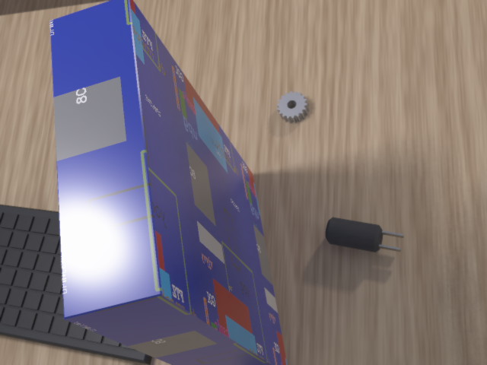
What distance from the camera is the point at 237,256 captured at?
544mm

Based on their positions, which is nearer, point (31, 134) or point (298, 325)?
point (298, 325)

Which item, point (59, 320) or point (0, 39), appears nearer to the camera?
point (59, 320)

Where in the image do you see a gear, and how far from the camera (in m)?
(294, 112), 0.700 m

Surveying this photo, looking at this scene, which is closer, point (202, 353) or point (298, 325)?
point (202, 353)

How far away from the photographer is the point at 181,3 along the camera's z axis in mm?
810

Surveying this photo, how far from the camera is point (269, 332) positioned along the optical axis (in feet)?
1.92

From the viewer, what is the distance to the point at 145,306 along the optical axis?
0.38 meters

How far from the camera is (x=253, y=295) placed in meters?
0.56

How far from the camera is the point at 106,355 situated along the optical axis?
66.1 centimetres

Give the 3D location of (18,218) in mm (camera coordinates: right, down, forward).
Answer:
(-232, 37, 743)

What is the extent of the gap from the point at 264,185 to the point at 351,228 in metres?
0.11

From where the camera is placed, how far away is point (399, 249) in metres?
0.61

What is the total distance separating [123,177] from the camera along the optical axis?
396 mm

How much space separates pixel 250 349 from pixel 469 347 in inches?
7.65

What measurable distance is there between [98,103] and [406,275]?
0.33 metres

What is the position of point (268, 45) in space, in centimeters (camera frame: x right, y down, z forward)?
(2.7, -14.4, 75.4)

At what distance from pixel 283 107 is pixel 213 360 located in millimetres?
283
